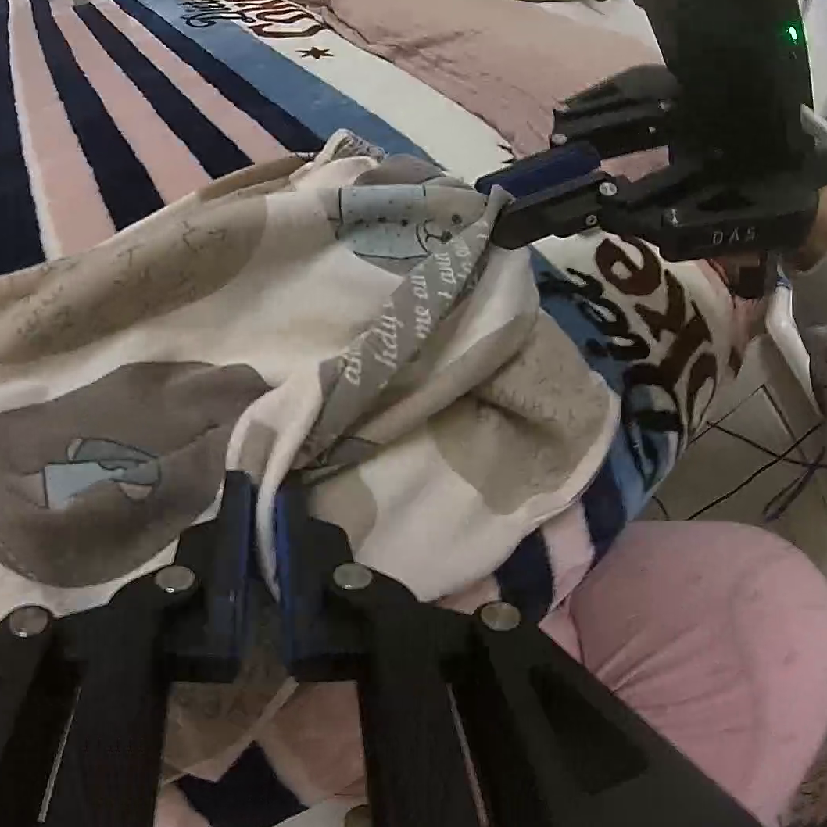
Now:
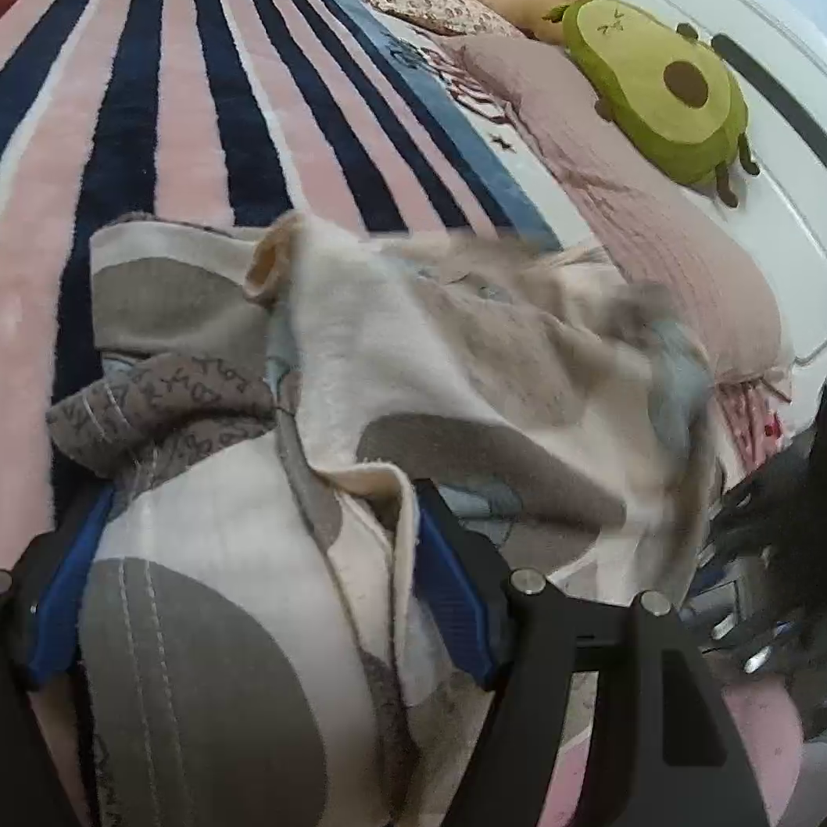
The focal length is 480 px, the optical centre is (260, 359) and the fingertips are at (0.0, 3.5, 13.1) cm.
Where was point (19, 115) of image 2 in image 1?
out of view
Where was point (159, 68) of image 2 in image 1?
out of view
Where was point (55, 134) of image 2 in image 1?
out of view
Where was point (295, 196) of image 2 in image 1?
[47, 244]
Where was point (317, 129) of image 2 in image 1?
[82, 156]
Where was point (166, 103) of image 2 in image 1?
out of view
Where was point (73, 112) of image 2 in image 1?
out of view
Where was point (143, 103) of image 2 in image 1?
out of view
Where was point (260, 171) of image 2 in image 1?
[21, 235]
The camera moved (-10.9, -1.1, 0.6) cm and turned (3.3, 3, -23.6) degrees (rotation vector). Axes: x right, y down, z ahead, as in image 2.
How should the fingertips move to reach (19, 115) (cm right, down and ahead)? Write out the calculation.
In image 1: out of view, so can't triangulate
Depth by eye ≈ 19.2 cm
Right of the camera ≈ -11.8 cm
Down from the camera ≈ -12.0 cm
Offset = (right, down, depth) − fingertips = (-11.8, -12.0, 19.2) − (0.0, 3.5, 13.1) = (-11.8, -15.5, 6.1) cm
Between the fingers? no
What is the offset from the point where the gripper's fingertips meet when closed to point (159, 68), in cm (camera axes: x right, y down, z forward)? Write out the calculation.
In image 1: out of view, so can't triangulate
Depth by eye ≈ 26.3 cm
Right of the camera ≈ -6.5 cm
Down from the camera ≈ -18.7 cm
Offset = (right, down, depth) − fingertips = (-6.5, -18.7, 26.3) − (0.0, 3.5, 13.1) = (-6.5, -22.2, 13.2) cm
Between the fingers? no
